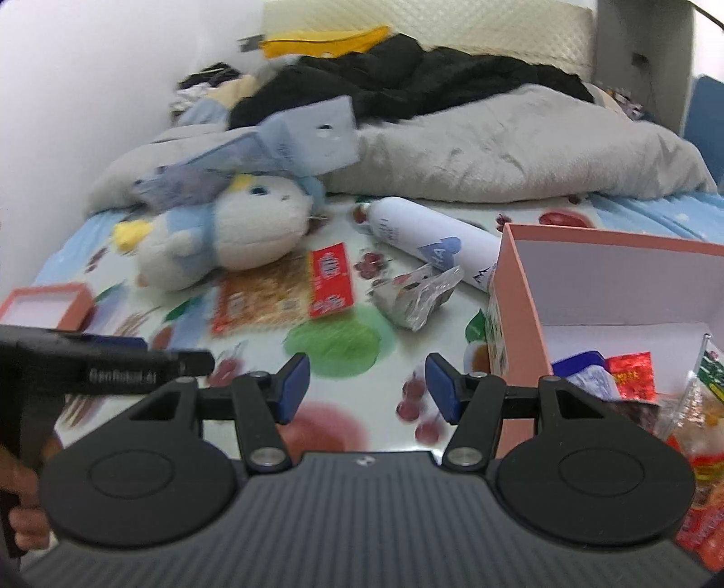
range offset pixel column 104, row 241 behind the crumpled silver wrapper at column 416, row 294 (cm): 22.2
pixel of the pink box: column 521, row 317
